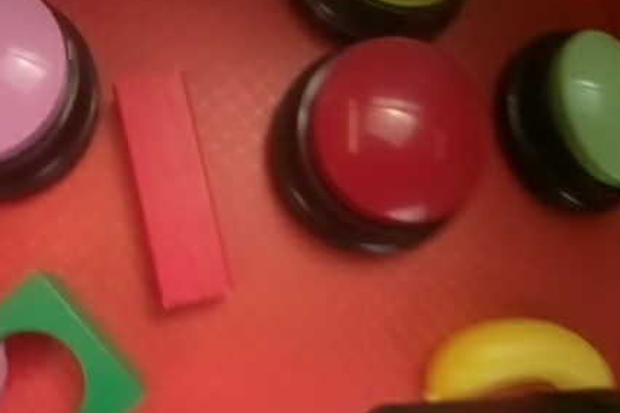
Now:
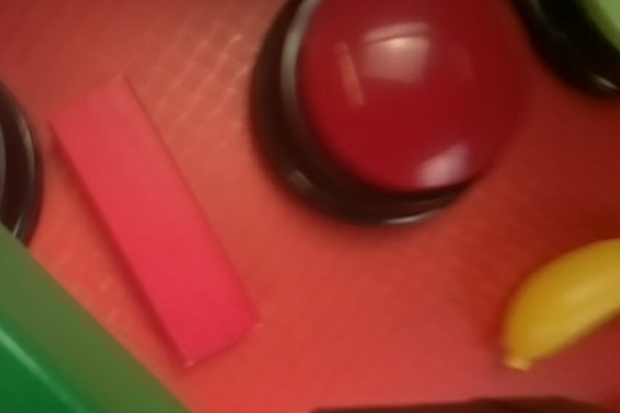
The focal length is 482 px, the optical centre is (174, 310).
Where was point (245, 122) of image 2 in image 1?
[263, 139]
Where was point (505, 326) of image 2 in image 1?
[429, 366]
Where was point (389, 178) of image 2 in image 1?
[360, 204]
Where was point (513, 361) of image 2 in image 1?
[430, 395]
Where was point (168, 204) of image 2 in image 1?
[185, 177]
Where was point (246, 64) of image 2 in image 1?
[275, 96]
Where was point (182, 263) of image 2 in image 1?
[182, 226]
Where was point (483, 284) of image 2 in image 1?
[419, 327]
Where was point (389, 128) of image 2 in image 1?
[369, 166]
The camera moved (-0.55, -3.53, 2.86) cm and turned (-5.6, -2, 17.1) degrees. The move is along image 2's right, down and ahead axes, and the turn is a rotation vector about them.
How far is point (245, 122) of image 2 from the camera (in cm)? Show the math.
Match in image 1: (263, 139)
Lens distortion: small
Corrected for the turn = (263, 139) rotated by (5.6, 2, -17.1) degrees = (220, 61)
Shift in y = 61 - 122 = -61 px
Pixels from centre = 61 - 310 = -249 px
Depth = (focal length * move down - pixels from centre * move ahead) / shift = (482 * (-3.53) - (-249) * 2.86) / (-61) = (-1701.46 - (-712.14)) / (-61) = -989.32 / (-61) = 16.2 cm
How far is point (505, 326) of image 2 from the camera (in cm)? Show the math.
Match in image 1: (429, 366)
Lens distortion: too large to triangulate
Depth by eye: about 16.9 cm
